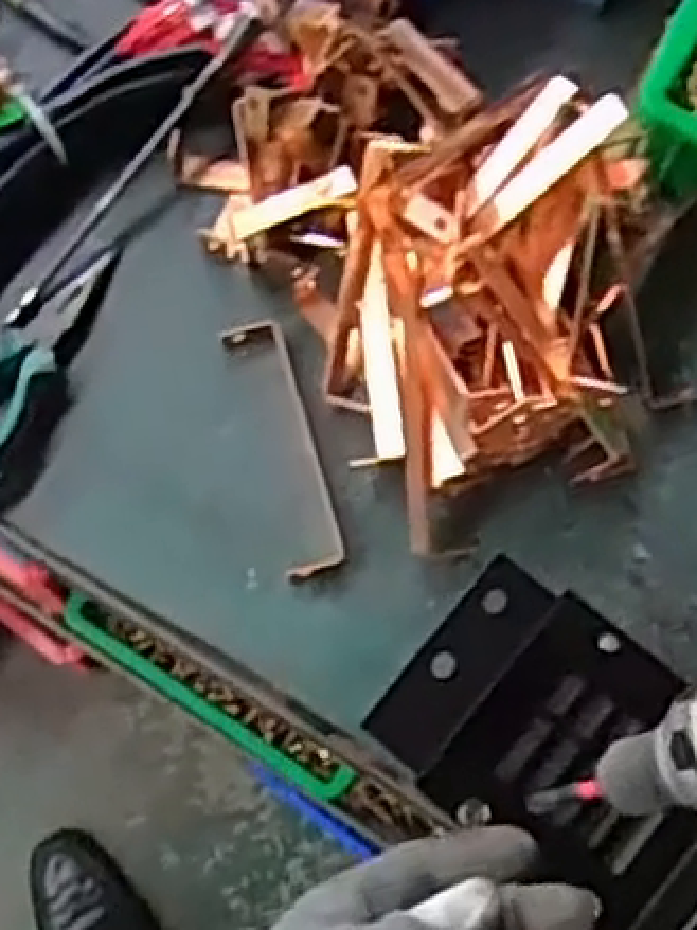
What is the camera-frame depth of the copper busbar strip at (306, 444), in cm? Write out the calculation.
Edge pixels: (249, 322), (319, 574)
Real size across the line of sight ≈ 13.2 cm
Apparent size = √((319 - 249)² + (574 - 322)²) = 262 px
Focal length ≈ 1420 px
Distance from the camera = focal length × real size / apparent size = 1420 × 13.2 / 262 = 71.5 cm
